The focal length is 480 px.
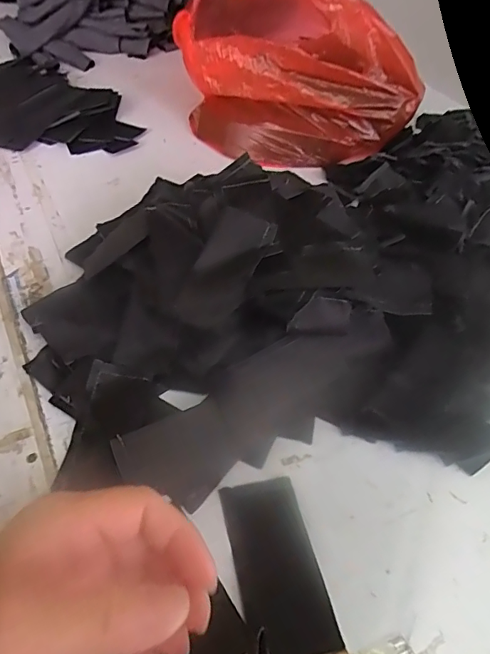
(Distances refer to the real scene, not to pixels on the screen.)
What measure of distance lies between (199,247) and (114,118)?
1.349 feet

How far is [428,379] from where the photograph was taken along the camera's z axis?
0.431 metres

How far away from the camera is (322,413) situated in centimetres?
41.4

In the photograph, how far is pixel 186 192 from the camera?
476mm

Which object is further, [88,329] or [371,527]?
[88,329]

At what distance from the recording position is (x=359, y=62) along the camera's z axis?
625 millimetres

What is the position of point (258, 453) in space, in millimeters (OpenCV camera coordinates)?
(10, 101, 388)

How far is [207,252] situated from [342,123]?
36.2 centimetres

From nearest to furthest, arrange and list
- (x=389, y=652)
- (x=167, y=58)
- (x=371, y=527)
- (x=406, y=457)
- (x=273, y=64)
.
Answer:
(x=389, y=652) < (x=371, y=527) < (x=406, y=457) < (x=273, y=64) < (x=167, y=58)

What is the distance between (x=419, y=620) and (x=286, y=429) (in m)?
0.154

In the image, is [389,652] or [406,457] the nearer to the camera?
[389,652]

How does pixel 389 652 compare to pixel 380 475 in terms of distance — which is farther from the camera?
pixel 380 475

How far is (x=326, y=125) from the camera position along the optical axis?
26.28 inches

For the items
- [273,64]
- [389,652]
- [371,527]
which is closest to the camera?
[389,652]

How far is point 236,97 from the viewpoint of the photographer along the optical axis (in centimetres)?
66.9

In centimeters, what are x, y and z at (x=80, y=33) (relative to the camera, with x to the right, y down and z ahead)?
(-31.4, -55.7, 89.1)

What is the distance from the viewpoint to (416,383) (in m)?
0.428

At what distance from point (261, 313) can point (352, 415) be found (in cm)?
11.5

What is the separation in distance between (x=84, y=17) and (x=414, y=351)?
0.881 m

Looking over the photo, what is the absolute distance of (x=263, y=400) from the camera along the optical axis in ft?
1.361

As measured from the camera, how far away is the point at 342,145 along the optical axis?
0.679 meters

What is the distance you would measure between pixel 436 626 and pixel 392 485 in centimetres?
9.4

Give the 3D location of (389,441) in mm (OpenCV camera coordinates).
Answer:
(118, 94, 407)
